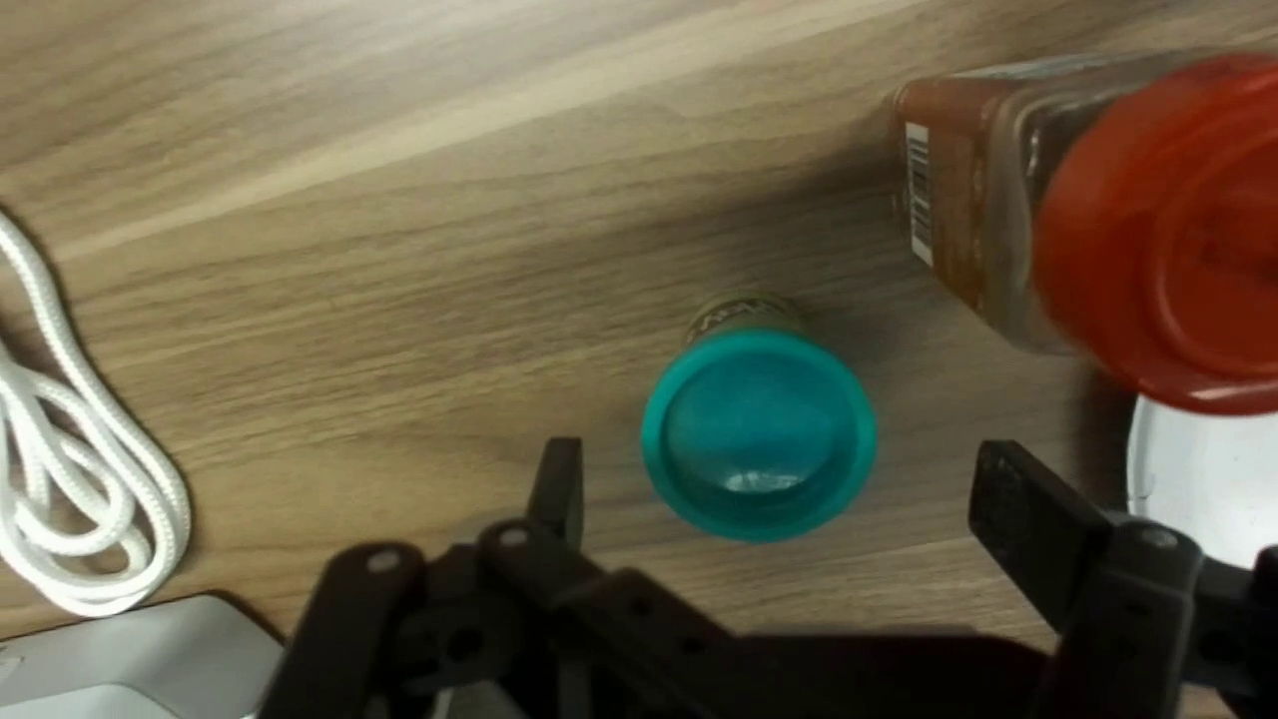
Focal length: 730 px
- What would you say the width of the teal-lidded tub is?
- 0.050m
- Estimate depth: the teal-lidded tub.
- 0.161m
